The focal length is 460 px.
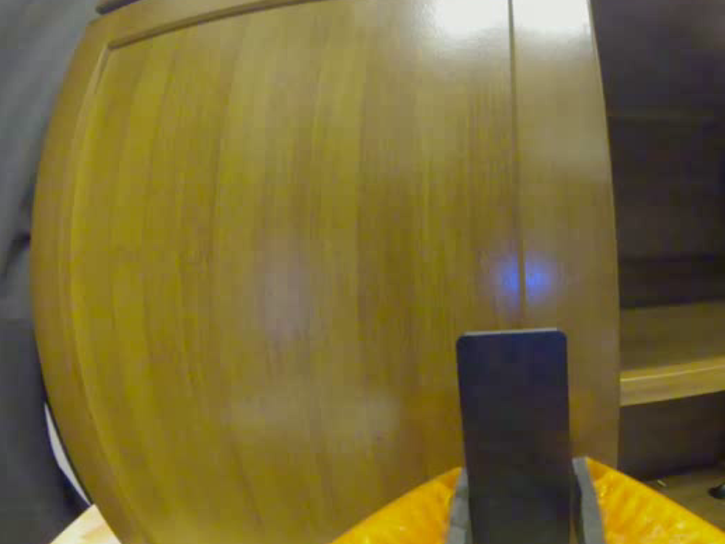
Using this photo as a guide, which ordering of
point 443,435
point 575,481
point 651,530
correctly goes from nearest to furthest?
point 651,530 → point 575,481 → point 443,435

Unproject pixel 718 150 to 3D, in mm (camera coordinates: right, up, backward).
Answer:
(436, 175, -411)

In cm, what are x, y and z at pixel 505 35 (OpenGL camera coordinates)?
(5.4, 11.5, -16.0)

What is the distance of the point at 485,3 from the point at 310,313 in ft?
0.556

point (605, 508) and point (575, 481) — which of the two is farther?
point (575, 481)

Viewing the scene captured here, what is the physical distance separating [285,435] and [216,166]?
0.438ft

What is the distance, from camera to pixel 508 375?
0.123 meters

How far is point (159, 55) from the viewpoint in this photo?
7.78 inches

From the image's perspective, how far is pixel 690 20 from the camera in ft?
0.604

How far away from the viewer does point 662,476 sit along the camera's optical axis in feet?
1.463

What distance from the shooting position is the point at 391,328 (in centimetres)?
17.3

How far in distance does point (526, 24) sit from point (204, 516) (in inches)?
12.54

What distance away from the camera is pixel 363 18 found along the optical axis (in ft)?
0.571

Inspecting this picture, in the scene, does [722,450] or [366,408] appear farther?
[722,450]

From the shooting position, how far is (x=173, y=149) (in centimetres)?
19.3

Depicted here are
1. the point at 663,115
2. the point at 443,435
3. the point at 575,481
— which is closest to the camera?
the point at 575,481

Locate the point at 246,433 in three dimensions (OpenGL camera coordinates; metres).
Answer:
(-0.058, -0.082, -0.191)

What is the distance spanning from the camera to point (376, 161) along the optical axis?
175 mm

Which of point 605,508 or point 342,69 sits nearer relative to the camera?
point 605,508

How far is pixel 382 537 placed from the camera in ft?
0.328

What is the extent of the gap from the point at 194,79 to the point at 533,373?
0.205m

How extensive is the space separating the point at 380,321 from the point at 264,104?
11.7 centimetres

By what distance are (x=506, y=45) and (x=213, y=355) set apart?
19.7 cm
